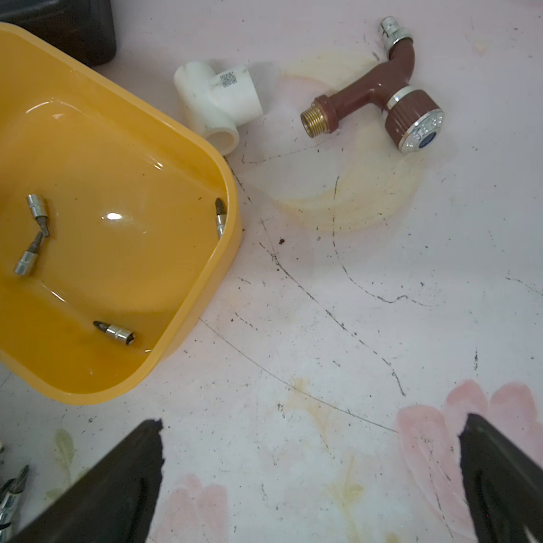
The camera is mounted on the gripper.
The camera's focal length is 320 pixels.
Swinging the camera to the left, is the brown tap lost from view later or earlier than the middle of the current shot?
Earlier
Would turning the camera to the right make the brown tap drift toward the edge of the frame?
No
